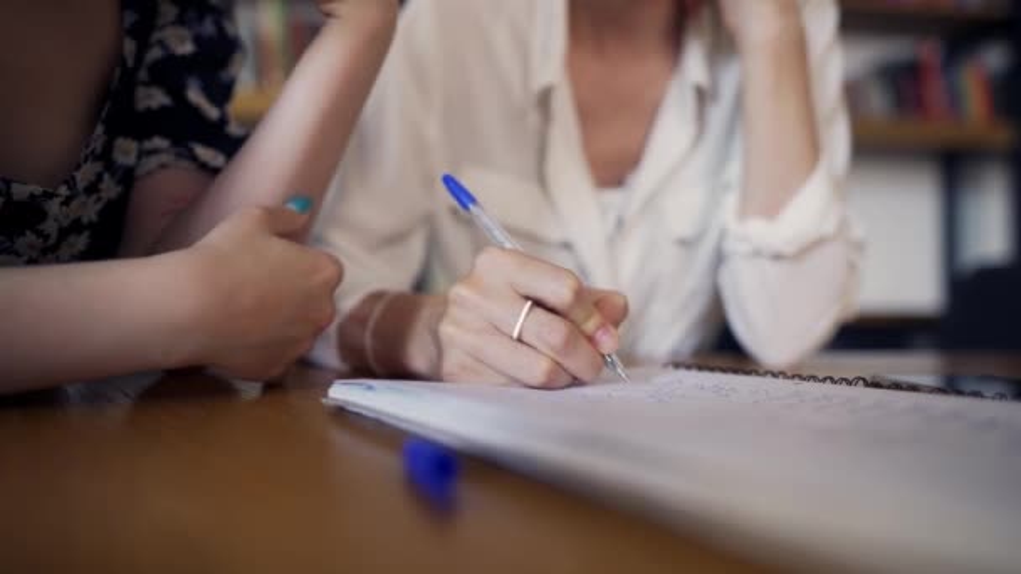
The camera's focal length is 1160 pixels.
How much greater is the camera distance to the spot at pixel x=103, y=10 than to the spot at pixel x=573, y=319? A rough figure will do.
126 mm
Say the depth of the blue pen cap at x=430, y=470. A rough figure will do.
625 mm
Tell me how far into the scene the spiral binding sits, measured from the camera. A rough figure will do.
837 mm
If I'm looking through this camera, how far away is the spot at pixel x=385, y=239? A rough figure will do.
1197 mm
